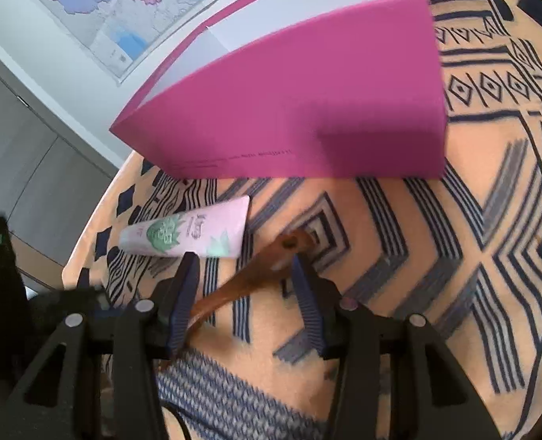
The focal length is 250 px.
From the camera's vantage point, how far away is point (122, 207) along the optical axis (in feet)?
1.11

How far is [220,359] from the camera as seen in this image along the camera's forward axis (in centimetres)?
13.5

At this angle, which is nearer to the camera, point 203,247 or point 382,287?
point 382,287

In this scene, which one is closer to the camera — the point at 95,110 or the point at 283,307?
the point at 283,307

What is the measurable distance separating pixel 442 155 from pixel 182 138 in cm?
18.2

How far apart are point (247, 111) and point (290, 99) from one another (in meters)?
0.03

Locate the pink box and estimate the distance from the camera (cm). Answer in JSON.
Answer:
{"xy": [313, 106], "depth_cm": 10.9}

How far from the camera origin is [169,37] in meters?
0.37

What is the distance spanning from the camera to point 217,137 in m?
0.16

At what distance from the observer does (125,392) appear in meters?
0.04

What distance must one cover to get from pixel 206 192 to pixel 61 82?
3.565 ft

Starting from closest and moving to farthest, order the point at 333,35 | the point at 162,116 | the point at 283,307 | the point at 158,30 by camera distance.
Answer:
the point at 333,35, the point at 283,307, the point at 162,116, the point at 158,30

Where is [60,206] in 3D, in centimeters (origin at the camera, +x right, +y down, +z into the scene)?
(-116.0, -4.6, 98.7)

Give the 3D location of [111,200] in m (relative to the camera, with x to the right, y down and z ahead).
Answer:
(-0.299, -0.031, 0.388)

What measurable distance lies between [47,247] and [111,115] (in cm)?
86.5

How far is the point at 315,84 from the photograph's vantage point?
9.6cm

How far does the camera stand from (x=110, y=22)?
0.34m

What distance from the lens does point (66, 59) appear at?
0.49 metres
